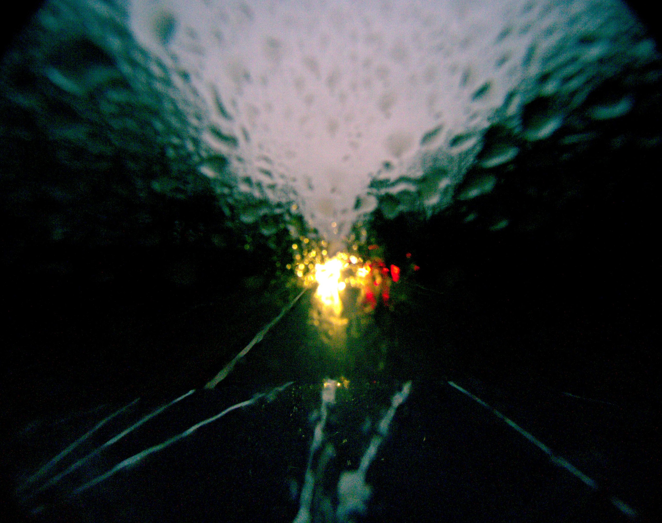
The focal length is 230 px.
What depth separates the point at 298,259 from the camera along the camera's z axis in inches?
2656

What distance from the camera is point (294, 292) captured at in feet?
45.2

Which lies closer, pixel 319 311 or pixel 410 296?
pixel 319 311

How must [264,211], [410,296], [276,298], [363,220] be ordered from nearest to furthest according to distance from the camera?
[410,296] → [276,298] → [264,211] → [363,220]

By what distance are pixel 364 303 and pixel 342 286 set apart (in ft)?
21.1

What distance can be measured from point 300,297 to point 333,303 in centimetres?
230

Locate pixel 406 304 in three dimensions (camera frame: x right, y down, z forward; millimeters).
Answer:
(2851, 1537, 8934)

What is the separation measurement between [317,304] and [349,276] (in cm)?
1650

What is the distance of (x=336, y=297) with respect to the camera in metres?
10.7

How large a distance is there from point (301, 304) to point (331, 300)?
136 cm

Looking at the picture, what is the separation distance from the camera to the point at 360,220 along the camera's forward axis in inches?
2814

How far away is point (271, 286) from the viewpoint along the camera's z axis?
18.7 meters

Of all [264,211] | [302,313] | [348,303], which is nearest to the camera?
[302,313]

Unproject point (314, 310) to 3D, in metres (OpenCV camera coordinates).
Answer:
(-0.63, 1.61, 8.04)

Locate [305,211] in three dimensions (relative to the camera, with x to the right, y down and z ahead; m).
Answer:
(-5.74, -11.23, 49.91)

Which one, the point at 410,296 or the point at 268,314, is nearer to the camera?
the point at 268,314

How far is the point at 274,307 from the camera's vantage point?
9.28m

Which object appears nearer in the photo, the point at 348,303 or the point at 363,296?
the point at 348,303

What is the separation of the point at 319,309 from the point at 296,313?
0.93 m

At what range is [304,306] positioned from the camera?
8.86 meters

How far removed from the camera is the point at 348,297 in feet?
35.5

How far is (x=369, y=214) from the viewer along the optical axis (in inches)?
2782

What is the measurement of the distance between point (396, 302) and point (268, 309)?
16.5 feet
